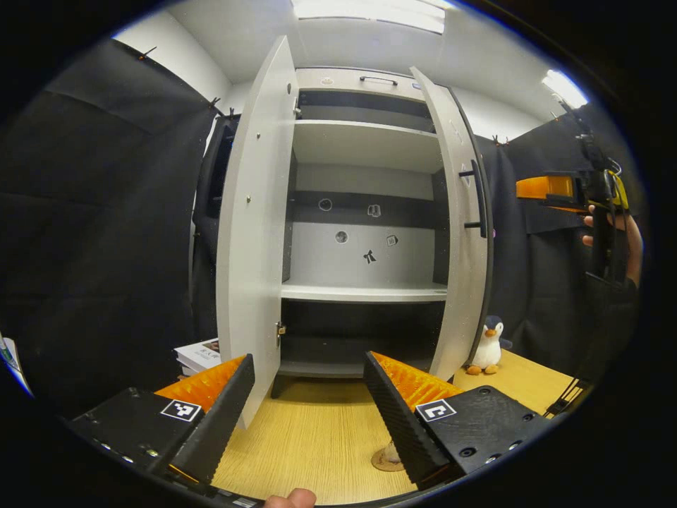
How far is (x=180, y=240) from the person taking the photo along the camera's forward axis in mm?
759

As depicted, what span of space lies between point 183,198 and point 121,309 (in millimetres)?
573

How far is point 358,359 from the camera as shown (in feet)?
1.61

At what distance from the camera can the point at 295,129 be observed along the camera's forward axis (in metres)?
0.47

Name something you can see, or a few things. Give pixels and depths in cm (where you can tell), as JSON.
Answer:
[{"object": "counter", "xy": [312, 438]}, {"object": "toy penguin", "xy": [486, 347], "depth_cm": 54.8}, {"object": "shelves", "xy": [362, 291]}, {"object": "cabinet", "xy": [365, 212], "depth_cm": 69.2}, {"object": "coaster", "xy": [381, 461]}]

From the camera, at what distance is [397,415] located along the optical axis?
0.254ft

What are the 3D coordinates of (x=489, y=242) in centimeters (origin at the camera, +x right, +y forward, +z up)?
(33.3, 41.6, 3.0)

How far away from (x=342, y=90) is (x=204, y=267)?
89.1 cm

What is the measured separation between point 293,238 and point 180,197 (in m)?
0.56

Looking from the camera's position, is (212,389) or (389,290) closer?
(212,389)

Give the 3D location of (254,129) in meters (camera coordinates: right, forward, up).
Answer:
(-0.089, 0.206, 0.161)

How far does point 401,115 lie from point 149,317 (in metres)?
1.15

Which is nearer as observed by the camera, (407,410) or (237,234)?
(407,410)

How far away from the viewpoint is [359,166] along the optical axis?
0.69m

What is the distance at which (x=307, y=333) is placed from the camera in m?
0.65

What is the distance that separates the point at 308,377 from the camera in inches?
21.73

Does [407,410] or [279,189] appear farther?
[279,189]

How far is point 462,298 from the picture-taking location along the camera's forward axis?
30.4 centimetres
